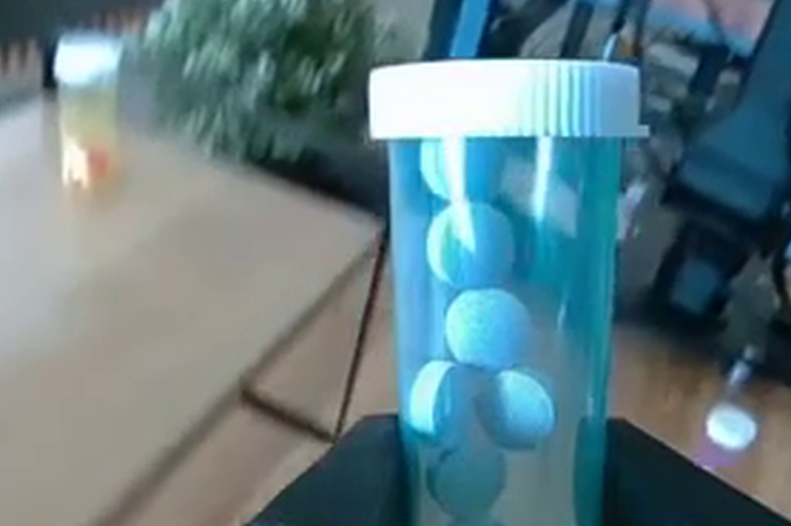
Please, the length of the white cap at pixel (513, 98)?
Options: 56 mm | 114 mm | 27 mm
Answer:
27 mm
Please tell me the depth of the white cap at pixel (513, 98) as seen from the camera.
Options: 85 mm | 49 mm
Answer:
85 mm
